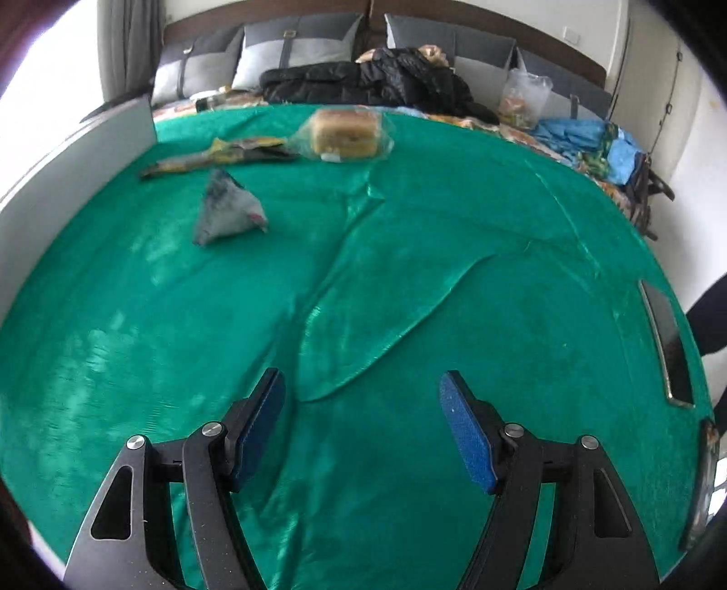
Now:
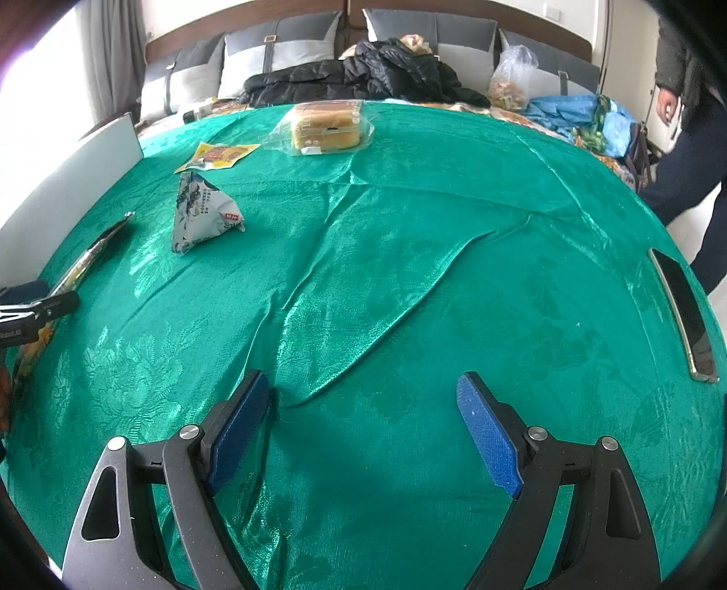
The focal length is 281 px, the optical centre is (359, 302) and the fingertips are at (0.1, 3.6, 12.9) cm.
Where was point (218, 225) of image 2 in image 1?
[242, 223]
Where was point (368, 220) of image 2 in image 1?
[384, 233]
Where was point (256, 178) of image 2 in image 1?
[275, 179]
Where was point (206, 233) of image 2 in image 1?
[229, 229]
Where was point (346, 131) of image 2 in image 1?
[367, 143]
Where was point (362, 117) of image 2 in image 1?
[383, 130]
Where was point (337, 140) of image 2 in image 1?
[357, 150]
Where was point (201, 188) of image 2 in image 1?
[229, 186]
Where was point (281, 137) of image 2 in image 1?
[302, 141]
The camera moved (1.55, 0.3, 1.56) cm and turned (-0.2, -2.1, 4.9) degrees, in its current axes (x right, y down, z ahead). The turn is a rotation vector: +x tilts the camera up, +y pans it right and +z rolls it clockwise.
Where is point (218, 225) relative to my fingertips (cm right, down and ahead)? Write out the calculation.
Match in image 1: (242, 223)
Lens distortion: too large to triangulate
Depth ≈ 17.7 cm
Right of the camera ≈ -10.0 cm
Down from the camera ≈ -5.5 cm
Offset = (right, down, depth) − fingertips = (-10.0, -5.5, 17.7) − (0.1, 3.6, 12.9) = (-10.1, -9.1, 4.8) cm
Between the fingers? no
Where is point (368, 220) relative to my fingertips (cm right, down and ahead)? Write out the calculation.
Match in image 1: (384, 233)
Lens distortion: small
Without the rotation = (384, 233) rotated by (0.2, 2.1, -4.9) degrees = (388, 229)
Disparity in x = 388 − 368 = 20 px
Pixels from centre = 388 − 359 = 29 px
Depth = (focal length × move right − pixels from centre × move ahead) / disparity = (281 × 1.55 − 29 × 1.56) / 20 = (435.55 − 45.24) / 20 = 390.31 / 20 = 19.5 cm
Right of the camera ≈ 0.7 cm
Down from the camera ≈ -5.9 cm
Offset = (right, down, depth) − fingertips = (0.7, -5.9, 19.5) − (0.1, 3.6, 12.9) = (0.6, -9.5, 6.6) cm
Between the fingers? no
